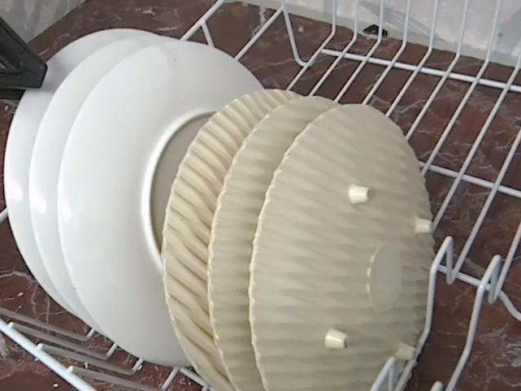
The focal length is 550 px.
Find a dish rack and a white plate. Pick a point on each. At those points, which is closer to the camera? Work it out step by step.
Dish rack: at (512, 45), depth ≈ 54.4 cm
White plate: at (176, 79), depth ≈ 34.2 cm
Depths: 34.2 < 54.4
Closer: white plate
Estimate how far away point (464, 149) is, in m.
0.47
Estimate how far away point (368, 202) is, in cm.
29.8
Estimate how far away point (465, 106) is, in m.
0.50
